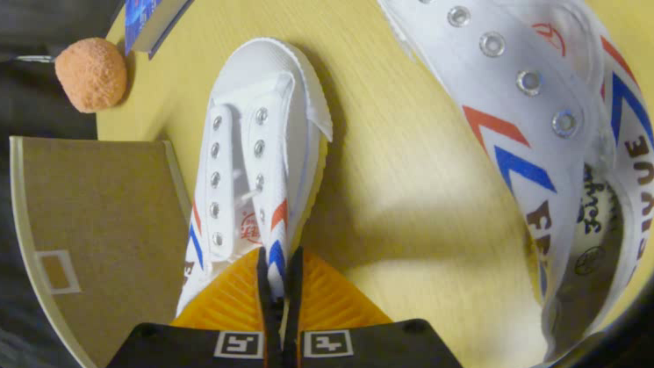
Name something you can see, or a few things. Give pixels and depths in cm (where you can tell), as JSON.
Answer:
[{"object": "brown box", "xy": [101, 230], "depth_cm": 17.9}, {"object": "shoe", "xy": [253, 156]}, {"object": "desk", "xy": [382, 196], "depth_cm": 17.1}, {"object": "orange ball", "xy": [90, 73], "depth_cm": 27.6}]

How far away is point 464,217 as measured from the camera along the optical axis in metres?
0.15

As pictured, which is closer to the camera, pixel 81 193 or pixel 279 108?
pixel 279 108

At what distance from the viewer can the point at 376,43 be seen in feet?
0.50

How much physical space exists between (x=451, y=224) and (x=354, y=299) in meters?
0.08

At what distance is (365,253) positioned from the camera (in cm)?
18.3

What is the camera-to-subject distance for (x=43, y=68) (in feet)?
1.37

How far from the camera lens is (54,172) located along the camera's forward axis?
154 millimetres

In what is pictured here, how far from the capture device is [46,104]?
431mm

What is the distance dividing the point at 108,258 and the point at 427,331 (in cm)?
22.8

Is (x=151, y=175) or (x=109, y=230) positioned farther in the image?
(x=151, y=175)

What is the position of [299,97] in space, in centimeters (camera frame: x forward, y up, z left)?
(13.1, 4.7, 1.2)

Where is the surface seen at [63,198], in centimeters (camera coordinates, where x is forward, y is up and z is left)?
(15.7, -2.3, 20.3)

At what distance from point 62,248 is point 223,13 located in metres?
0.28

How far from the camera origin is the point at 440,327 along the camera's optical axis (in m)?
0.16

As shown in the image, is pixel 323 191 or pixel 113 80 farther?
pixel 113 80

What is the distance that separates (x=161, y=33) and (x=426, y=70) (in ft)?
1.06

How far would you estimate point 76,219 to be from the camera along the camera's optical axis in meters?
0.16
